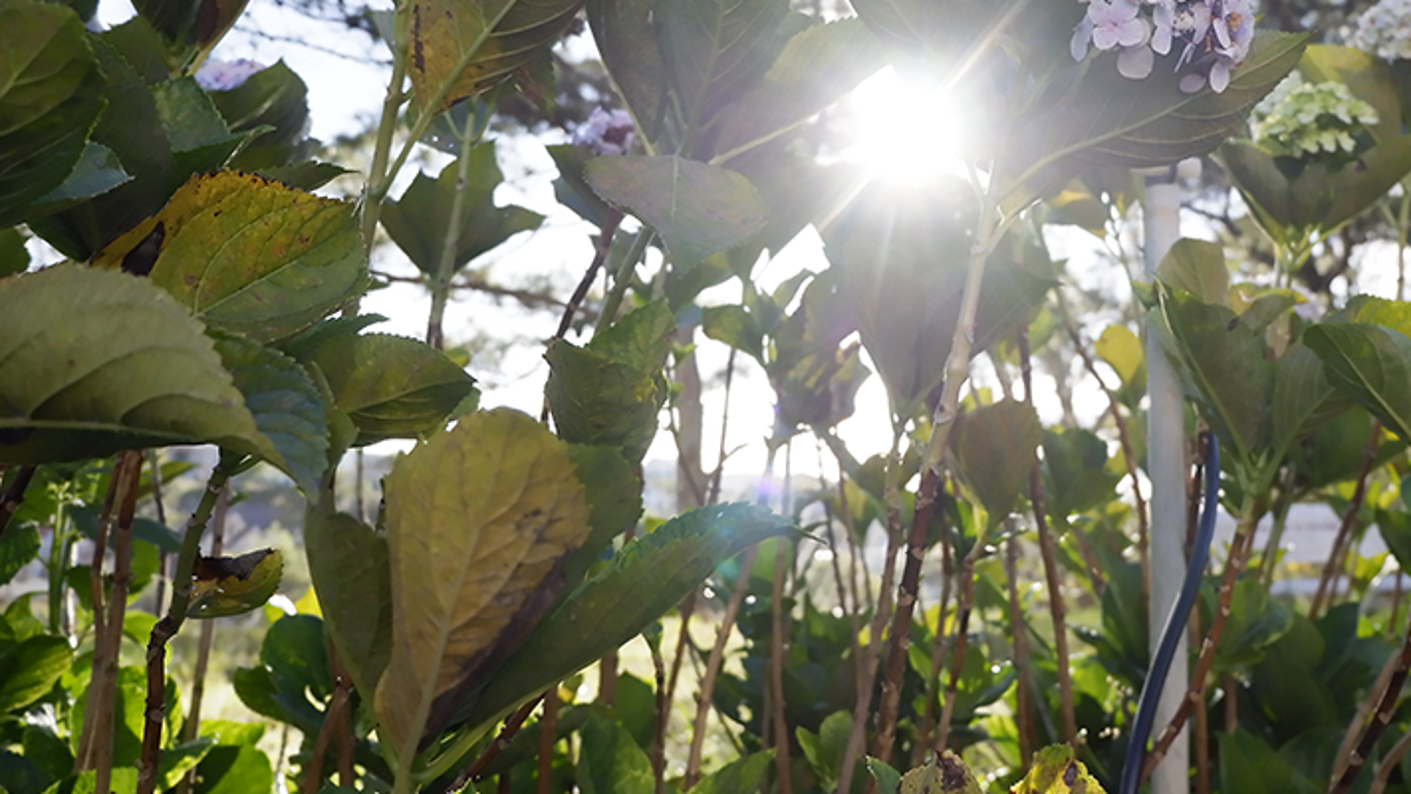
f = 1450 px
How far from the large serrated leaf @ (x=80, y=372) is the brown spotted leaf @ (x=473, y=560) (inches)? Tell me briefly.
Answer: Just about 6.2 inches.
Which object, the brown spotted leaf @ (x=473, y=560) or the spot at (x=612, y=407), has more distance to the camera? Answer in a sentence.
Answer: The spot at (x=612, y=407) is farther.
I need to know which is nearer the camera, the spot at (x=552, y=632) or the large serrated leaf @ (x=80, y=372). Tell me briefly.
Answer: Closer: the large serrated leaf @ (x=80, y=372)
